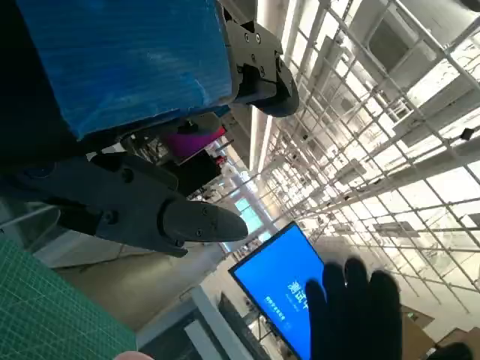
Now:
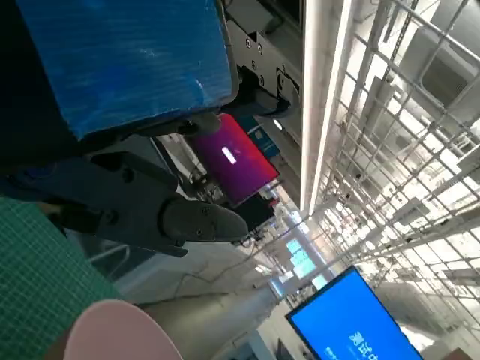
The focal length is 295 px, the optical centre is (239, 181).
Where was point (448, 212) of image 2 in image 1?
[381, 172]
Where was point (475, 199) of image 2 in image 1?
[405, 160]
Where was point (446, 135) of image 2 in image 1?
[386, 100]
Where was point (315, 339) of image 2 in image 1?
[256, 289]
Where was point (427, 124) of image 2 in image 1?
[370, 89]
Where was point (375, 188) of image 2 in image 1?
[320, 149]
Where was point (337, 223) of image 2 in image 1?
[284, 183]
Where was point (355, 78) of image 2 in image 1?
[307, 36]
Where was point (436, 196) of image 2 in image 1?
[373, 158]
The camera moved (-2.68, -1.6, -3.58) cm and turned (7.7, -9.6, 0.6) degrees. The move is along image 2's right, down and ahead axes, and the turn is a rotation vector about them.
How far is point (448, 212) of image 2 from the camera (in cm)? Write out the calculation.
In image 1: (381, 172)
Lens distortion: small
With the camera's turn undone = (381, 172) rotated by (-7.7, 9.6, -0.6) degrees = (449, 211)
Disparity in x = 449 - 448 = 1 px, too small to triangulate
Depth ≈ 370.8 cm
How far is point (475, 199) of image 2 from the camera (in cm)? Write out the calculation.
In image 1: (405, 160)
Lens distortion: small
With the camera's turn undone = (405, 160) rotated by (-7.7, 9.6, -0.6) degrees = (477, 197)
Disparity in x = 477 - 475 = 2 px, too small to triangulate
Depth ≈ 325.7 cm
